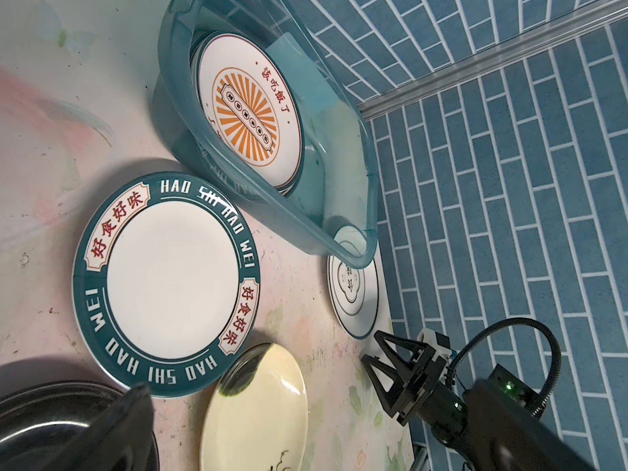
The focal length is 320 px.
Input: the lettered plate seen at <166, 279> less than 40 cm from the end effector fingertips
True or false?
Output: true
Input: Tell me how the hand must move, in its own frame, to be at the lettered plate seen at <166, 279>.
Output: left 12.7 cm, down 9.7 cm, forward 17.6 cm
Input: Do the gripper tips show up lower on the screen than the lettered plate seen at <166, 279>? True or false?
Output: true
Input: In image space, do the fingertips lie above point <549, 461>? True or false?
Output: true
